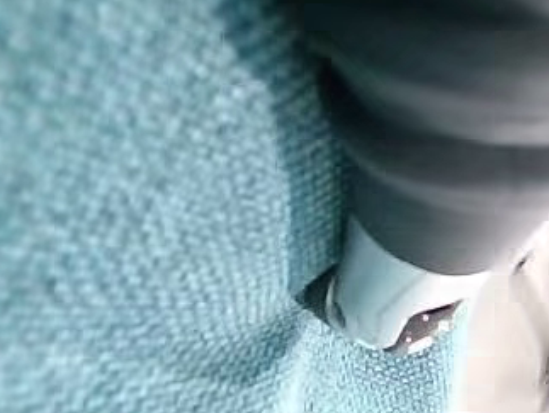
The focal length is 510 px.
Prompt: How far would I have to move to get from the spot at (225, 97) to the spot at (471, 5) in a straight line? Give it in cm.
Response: The distance is about 3.4 centimetres.

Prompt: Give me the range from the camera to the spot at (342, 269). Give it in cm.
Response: It's roughly 9.3 centimetres from the lens.

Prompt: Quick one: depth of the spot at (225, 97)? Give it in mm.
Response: Around 74 millimetres.

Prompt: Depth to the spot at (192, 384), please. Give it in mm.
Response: It's about 90 millimetres away.

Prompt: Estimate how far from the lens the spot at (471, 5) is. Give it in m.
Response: Estimated at 0.059 metres.

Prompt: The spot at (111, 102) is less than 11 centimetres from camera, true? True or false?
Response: true

